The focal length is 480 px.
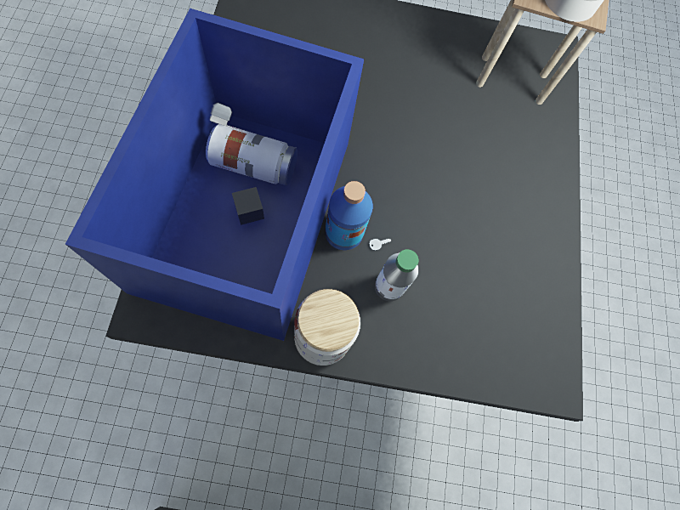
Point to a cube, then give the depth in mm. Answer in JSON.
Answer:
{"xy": [248, 206], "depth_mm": 784}

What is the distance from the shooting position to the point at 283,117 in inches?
33.34

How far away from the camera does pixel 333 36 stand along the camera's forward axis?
0.973 metres

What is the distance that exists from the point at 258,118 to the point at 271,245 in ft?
0.790

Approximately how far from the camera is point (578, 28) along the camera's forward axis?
863 millimetres

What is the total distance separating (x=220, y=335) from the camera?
75.4cm

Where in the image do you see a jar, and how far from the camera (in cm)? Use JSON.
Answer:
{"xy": [251, 155], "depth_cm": 78.6}

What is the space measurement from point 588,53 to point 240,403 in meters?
1.938

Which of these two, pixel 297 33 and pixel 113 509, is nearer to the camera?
pixel 297 33

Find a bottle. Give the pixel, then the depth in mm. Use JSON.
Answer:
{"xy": [397, 275], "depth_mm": 694}

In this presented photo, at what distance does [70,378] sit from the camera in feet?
4.601

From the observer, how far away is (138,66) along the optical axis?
1786 millimetres

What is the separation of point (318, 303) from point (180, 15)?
1.701m

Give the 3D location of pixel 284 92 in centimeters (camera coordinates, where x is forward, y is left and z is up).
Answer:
(78.1, 9.0, 26.4)

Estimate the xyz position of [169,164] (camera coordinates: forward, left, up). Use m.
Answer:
(0.743, 0.264, 0.140)

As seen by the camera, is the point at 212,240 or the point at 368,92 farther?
the point at 368,92

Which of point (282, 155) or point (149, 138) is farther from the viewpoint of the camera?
point (282, 155)

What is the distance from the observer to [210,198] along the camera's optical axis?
0.827 m

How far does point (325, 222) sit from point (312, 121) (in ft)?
0.578

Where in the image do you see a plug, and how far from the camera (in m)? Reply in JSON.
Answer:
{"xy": [220, 114], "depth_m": 0.789}

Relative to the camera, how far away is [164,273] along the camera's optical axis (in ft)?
1.822
